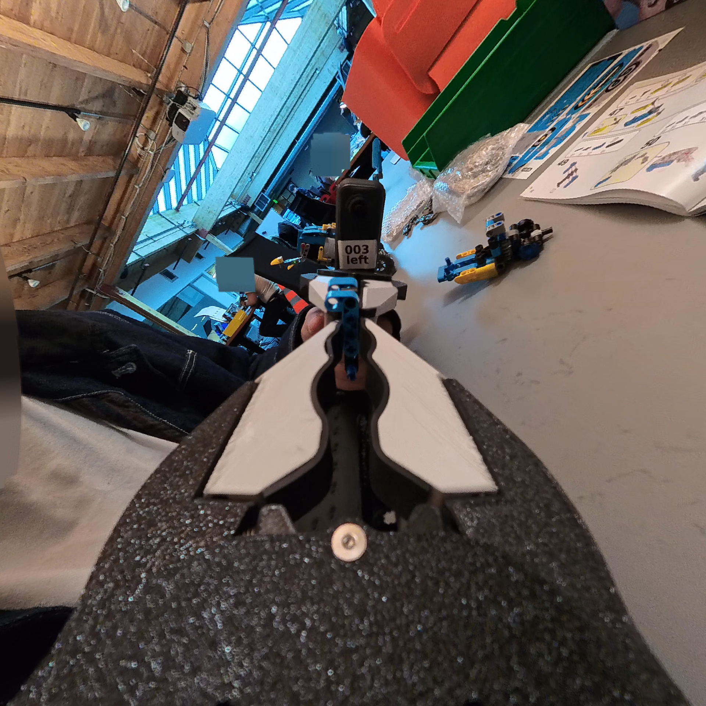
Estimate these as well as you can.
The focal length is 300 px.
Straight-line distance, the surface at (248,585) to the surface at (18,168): 191.7 in.
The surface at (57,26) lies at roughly 103.5 in from the camera.
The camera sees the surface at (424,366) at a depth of 4.0 in.
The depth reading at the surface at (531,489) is 2.5 in.
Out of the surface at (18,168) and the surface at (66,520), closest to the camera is the surface at (66,520).
